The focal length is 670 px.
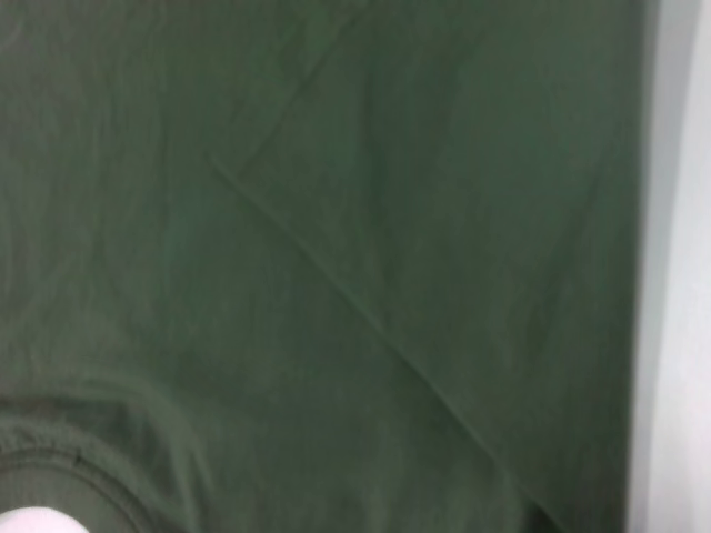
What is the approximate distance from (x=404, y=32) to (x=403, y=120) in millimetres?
33

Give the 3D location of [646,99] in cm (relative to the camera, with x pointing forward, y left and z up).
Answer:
(20.4, -8.5, 5.1)

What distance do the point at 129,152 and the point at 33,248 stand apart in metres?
0.078

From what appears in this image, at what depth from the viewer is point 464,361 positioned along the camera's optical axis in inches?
8.67

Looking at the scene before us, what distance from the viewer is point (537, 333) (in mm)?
210

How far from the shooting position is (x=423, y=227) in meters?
0.235

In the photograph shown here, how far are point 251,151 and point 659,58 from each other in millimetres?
157

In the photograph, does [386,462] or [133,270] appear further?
[133,270]

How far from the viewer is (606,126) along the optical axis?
0.680ft

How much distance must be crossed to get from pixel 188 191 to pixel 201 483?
124 millimetres

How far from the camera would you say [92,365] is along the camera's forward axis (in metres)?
0.313

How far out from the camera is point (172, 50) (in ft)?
1.034

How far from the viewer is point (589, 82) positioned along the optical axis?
0.694 feet

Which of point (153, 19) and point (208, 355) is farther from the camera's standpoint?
point (153, 19)

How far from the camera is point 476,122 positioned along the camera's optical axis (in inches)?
9.04

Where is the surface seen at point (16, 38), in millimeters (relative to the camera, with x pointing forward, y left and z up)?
(379, 193, 128)

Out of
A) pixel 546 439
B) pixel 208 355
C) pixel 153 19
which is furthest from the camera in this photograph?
pixel 153 19

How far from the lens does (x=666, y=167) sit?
0.199 metres

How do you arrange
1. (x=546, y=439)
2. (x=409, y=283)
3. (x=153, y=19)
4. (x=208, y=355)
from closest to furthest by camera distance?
(x=546, y=439) → (x=409, y=283) → (x=208, y=355) → (x=153, y=19)

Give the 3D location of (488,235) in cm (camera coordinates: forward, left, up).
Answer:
(22.2, -4.2, 1.1)

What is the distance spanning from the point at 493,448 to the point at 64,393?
21.1 cm

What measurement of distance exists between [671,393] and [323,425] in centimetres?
11.7
